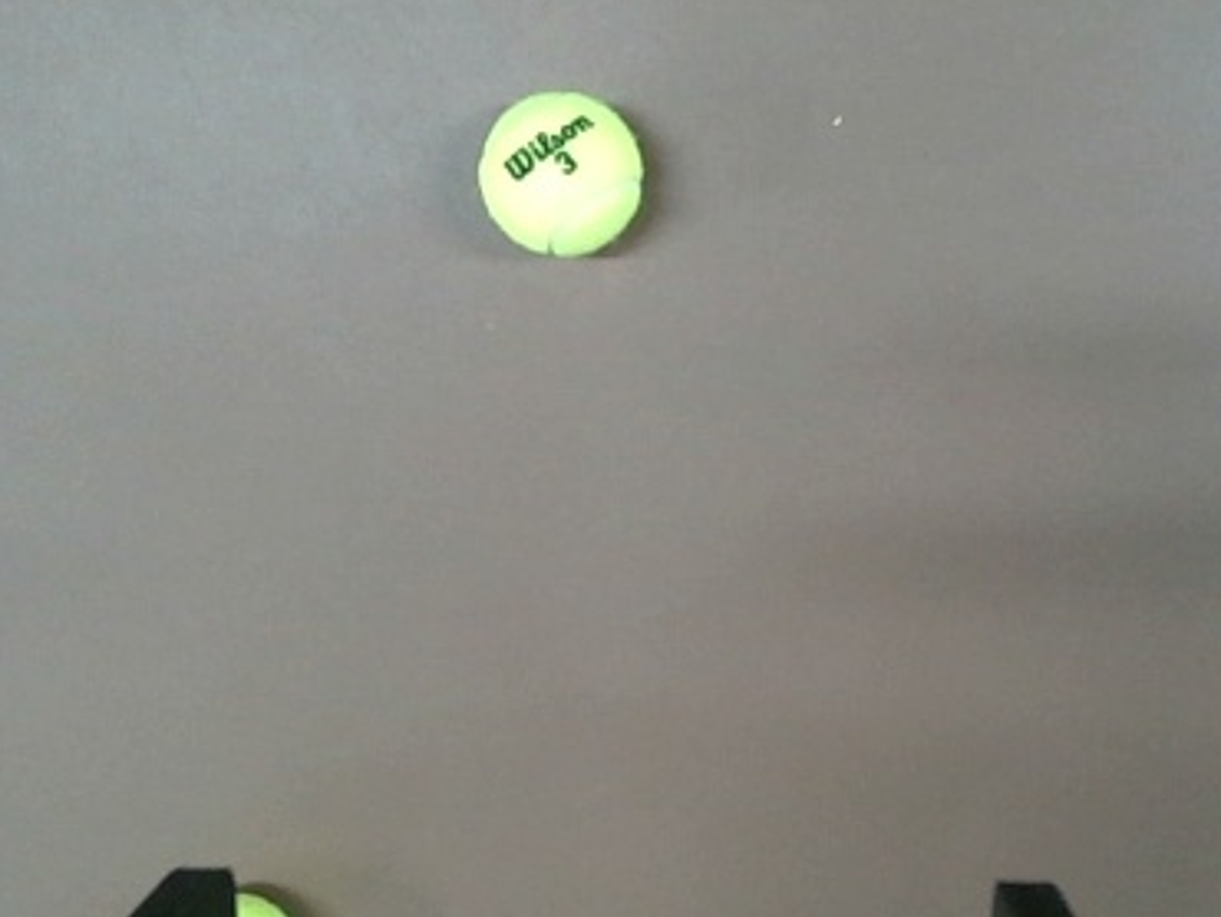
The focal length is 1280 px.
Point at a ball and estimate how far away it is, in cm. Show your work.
Position in the image: (559, 156)
Opposite edges: (480, 174), (641, 174)
Size in pixels = 641 - 480 = 161 px
True size ≈ 6.8 cm
Depth = focal length · true size / size in pixels = 1280 · 6.8 / 161 = 54.1 cm
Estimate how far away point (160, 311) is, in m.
0.600
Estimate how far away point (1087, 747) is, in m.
0.632
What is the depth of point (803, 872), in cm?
65.0
